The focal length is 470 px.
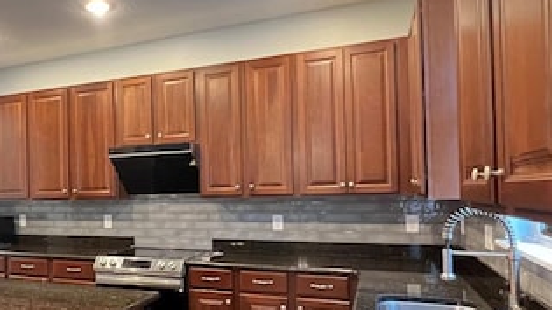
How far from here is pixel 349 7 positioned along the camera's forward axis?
376 centimetres

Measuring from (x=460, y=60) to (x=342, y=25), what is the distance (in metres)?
2.59

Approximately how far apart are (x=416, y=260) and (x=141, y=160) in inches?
83.4

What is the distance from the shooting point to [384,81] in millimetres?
3415

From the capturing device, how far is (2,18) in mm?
3182

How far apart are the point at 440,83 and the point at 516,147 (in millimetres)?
1657

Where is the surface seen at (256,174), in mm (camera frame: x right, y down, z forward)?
(-168, 147, 3556)

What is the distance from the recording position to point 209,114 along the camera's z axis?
3.66m

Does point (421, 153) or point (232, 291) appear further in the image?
point (232, 291)

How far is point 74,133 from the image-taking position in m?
3.89

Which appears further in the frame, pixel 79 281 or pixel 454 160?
pixel 79 281

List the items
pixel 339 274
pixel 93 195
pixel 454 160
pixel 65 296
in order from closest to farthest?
1. pixel 65 296
2. pixel 454 160
3. pixel 339 274
4. pixel 93 195

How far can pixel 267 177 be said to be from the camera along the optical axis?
11.6 ft

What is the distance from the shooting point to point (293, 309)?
10.4ft

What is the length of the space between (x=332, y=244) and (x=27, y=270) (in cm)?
249

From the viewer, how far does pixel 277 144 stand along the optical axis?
3.55 metres

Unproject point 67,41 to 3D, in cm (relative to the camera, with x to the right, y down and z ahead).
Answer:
(-179, -98, 384)

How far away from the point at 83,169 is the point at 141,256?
37.1 inches

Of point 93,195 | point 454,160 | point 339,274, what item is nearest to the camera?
point 454,160

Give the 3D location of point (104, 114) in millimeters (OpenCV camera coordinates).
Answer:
(-1461, -347, 3839)

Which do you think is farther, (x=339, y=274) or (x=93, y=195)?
(x=93, y=195)

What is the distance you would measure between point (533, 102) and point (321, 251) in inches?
117

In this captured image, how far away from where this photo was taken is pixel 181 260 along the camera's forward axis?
3360 mm
